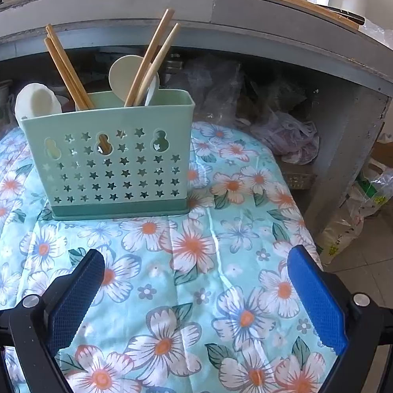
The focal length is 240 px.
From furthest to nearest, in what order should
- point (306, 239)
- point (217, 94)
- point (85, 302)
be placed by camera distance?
point (217, 94) → point (306, 239) → point (85, 302)

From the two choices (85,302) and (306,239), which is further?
(306,239)

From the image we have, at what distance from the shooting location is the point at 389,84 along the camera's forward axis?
0.404 m

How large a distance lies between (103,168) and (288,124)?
0.553m

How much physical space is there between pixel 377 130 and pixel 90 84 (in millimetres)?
847

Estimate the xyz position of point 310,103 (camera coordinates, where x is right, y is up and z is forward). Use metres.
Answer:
(0.343, 0.276, 0.632)

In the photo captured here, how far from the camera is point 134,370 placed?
0.164 m

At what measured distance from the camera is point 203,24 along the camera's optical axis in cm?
30.3

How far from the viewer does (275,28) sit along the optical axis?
0.309 meters

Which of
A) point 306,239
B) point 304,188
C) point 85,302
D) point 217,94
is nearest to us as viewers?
point 85,302

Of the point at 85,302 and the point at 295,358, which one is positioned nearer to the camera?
the point at 85,302

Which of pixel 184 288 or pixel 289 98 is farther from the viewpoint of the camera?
pixel 289 98

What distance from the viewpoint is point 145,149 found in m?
0.245

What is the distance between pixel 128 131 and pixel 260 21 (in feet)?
0.922

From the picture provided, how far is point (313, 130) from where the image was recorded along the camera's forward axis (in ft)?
2.066

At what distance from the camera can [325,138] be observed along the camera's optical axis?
59.4 cm

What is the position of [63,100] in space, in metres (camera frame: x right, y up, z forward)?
(-0.436, 0.310, 0.664)

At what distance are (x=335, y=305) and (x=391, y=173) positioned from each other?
84.6 cm

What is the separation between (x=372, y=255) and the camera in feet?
2.972

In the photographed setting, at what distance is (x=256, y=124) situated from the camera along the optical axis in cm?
67.5

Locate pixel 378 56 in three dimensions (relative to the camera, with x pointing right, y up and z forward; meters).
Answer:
(0.377, 0.280, 0.329)

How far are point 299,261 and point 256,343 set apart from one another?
0.149 m

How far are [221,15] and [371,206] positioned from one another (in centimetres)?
80.7
